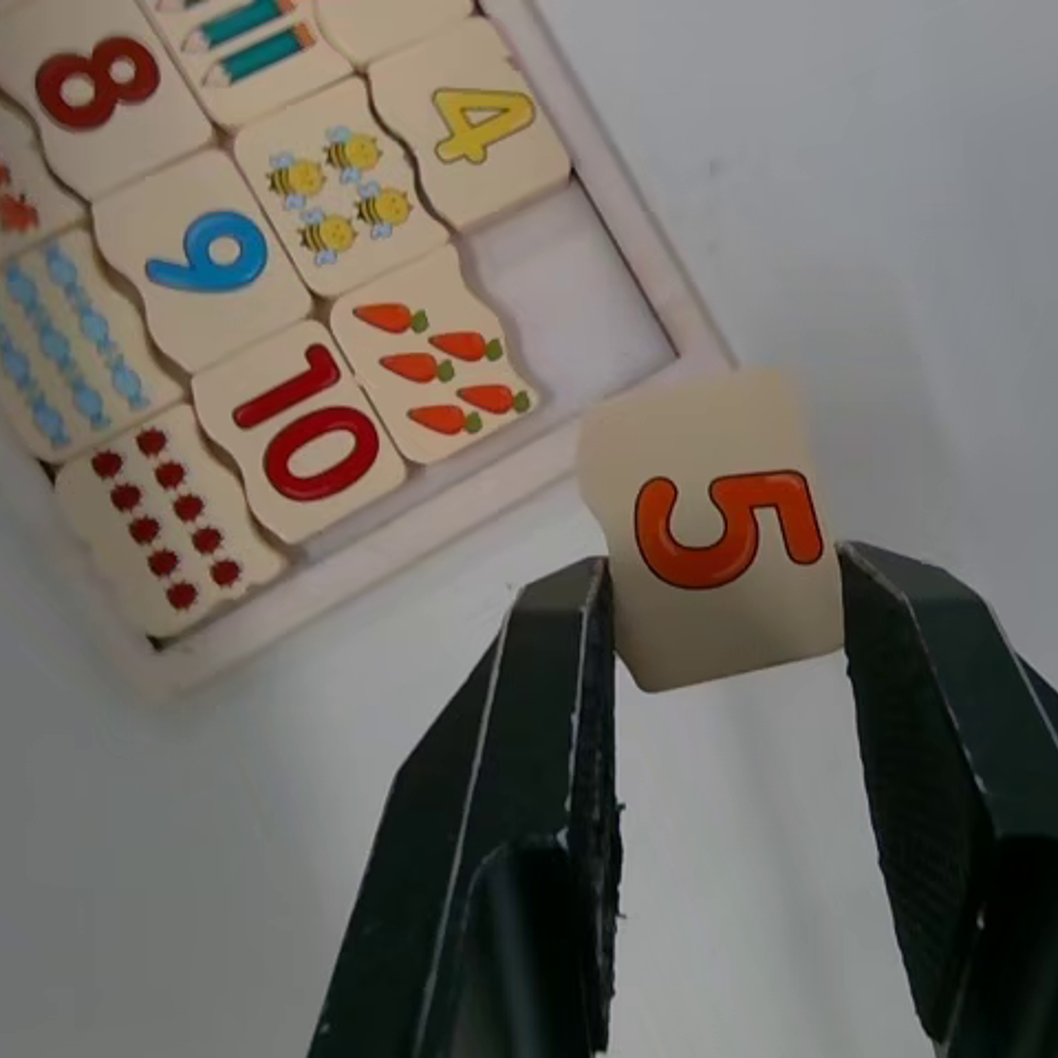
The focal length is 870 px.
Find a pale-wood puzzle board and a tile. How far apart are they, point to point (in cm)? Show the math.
Pale-wood puzzle board: pixel (245, 287), depth ≈ 16.4 cm
Tile: pixel (327, 175), depth ≈ 16.6 cm
Difference across the image ≈ 2.7 cm
Depth difference = 16.6 - 16.4 = 0.2 cm
Distance = sqrt(difference across the image^2 + depth difference^2) = sqrt(2.7^2 + 0.2^2) = 2.7 cm
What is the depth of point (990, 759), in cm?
6.4
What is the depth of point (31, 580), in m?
0.16
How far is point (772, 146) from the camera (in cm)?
18.0
